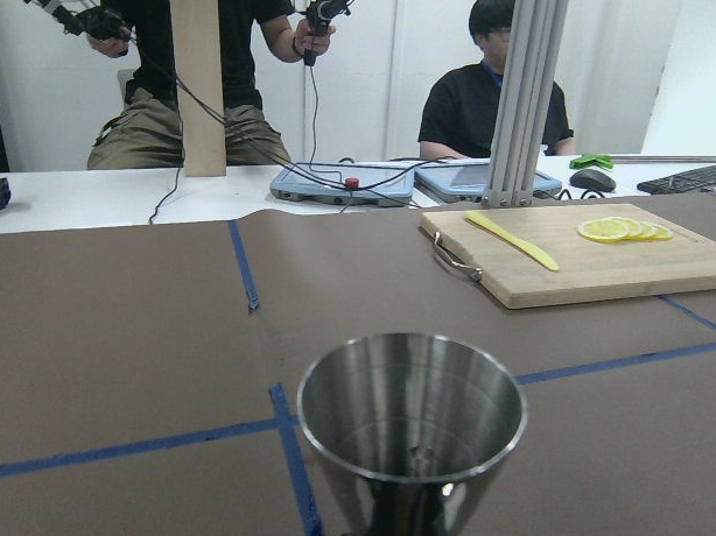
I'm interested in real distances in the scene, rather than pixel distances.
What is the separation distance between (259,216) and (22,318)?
0.331 metres

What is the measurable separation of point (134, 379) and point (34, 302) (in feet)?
0.633

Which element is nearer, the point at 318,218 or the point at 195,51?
the point at 318,218

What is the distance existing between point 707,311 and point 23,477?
1.870 feet

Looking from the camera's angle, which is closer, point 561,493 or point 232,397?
point 561,493

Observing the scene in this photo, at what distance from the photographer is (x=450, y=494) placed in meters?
0.169

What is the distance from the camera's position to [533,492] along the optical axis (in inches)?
12.29

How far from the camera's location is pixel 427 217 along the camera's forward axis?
682 mm

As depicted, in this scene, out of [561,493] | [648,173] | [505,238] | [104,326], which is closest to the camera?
[561,493]

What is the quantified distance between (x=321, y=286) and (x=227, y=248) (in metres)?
0.153

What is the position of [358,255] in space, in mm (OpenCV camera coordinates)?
(1, -14, 630)

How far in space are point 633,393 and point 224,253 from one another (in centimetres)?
44.4

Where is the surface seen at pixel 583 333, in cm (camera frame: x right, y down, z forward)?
(19.7, 5.8, 47.2)

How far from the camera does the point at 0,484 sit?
0.320 meters

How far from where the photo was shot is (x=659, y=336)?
1.536 ft

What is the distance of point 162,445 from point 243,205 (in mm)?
733

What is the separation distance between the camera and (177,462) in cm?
33.6

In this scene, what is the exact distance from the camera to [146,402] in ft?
1.280

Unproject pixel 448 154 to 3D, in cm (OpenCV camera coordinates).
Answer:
(25.9, -32.6, 155.7)

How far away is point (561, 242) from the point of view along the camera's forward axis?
0.615m

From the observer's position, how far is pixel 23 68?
175.2 cm

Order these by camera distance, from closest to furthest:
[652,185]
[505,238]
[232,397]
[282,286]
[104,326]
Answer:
[232,397]
[104,326]
[282,286]
[505,238]
[652,185]

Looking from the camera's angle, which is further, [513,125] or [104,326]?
[513,125]
